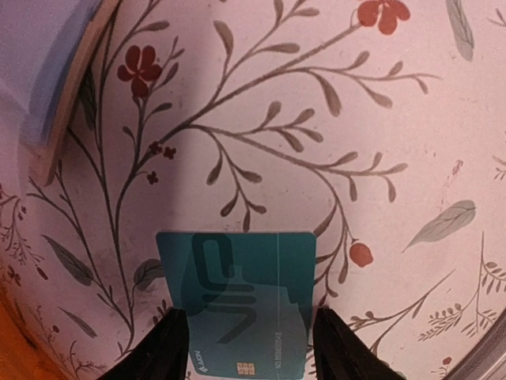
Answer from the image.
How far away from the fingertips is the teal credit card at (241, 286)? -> About 1.7 centimeters straight-line.
